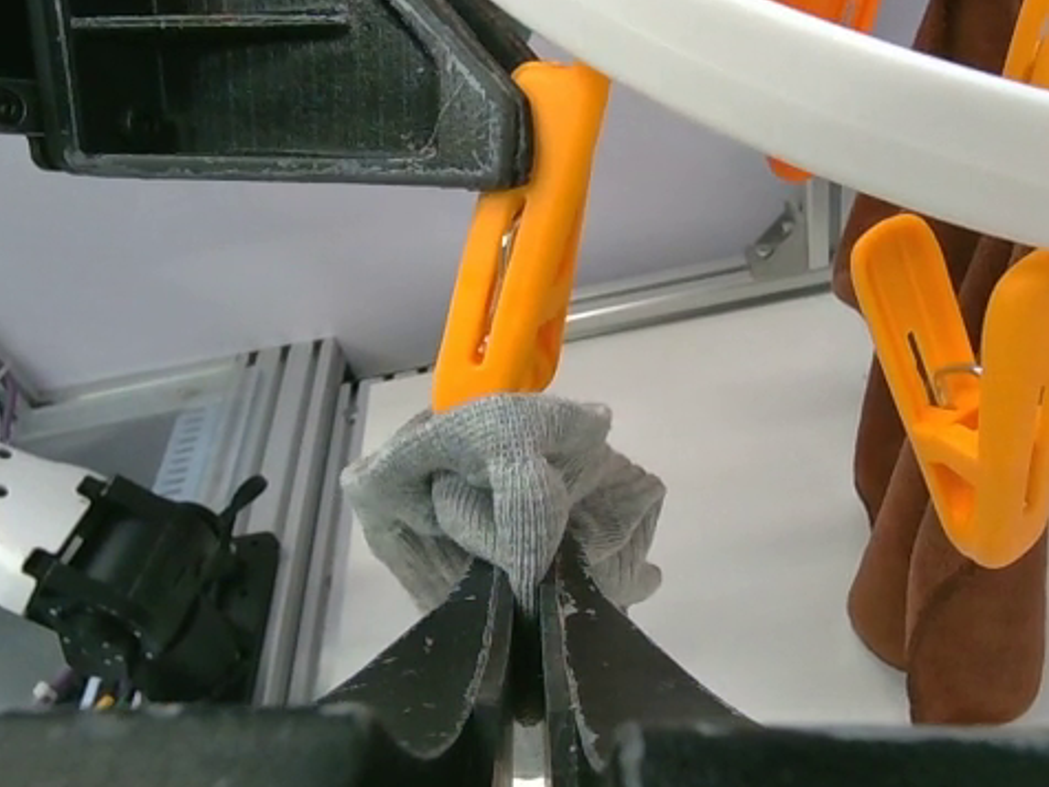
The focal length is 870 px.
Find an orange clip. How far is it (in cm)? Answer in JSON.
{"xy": [503, 336], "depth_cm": 13.6}
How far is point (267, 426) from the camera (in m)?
0.676
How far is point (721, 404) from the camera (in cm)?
59.9
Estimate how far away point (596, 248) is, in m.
0.696
